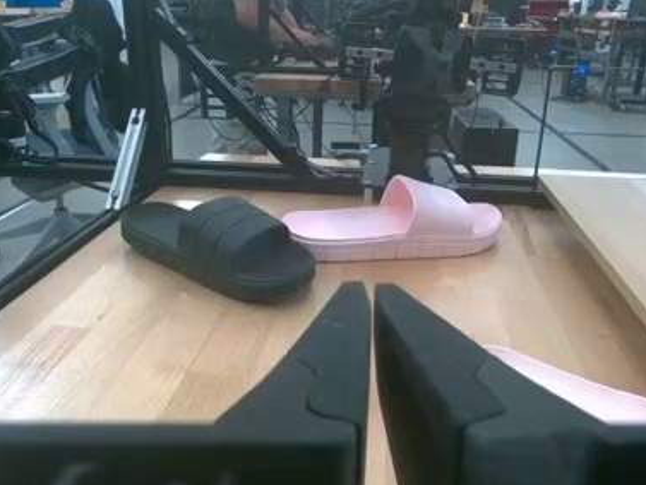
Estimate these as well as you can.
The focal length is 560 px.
Operator: Report the depth value at pixel (x=501, y=307). In mm, please.
Robot: 487
Operator: How distant is pixel (x=19, y=120) from pixel (x=107, y=227)? In mm, please.
Robot: 278
Operator: Could you estimate how far pixel (x=35, y=43) is from the camera? In mm, please.
Robot: 784
